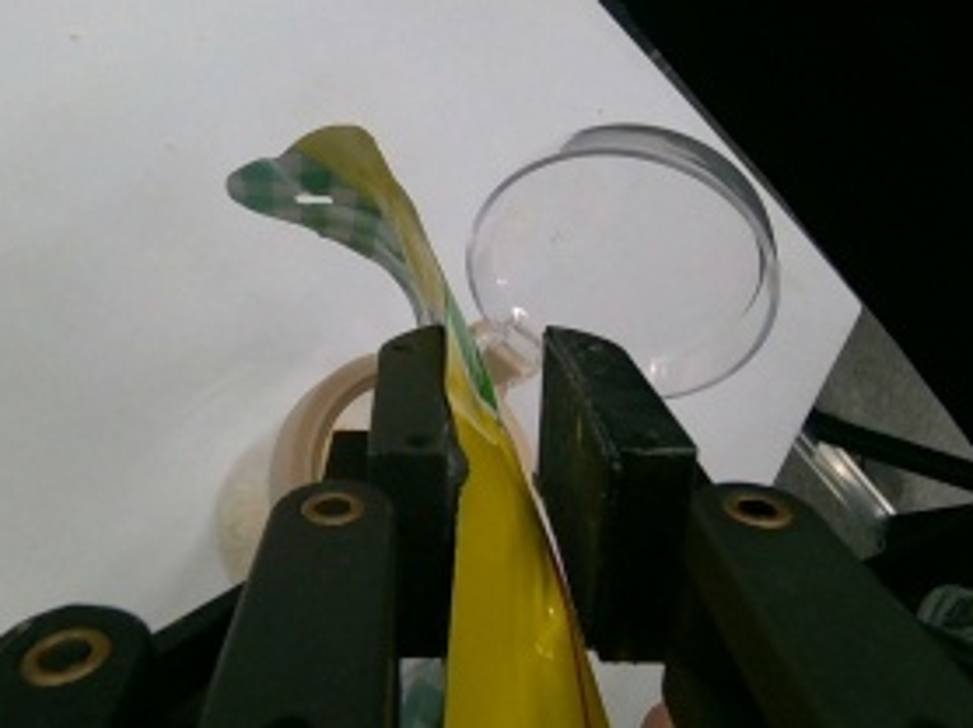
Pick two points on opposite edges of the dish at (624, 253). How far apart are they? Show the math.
True size ~ 7.5 cm
Edges: (475, 229), (778, 282)
Size in pixels = sqrt((778 - 475)**2 + (282 - 229)**2) = 308 px
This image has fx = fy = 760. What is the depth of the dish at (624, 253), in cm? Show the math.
Depth = focal length * true size / size in pixels = 760 * 7.5 / 308 = 18.5 cm
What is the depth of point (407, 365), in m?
0.10
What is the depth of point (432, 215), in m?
0.36
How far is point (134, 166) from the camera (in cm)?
30.1
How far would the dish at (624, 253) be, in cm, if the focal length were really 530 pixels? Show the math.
Depth = focal length * true size / size in pixels = 530 * 7.5 / 308 = 12.9 cm
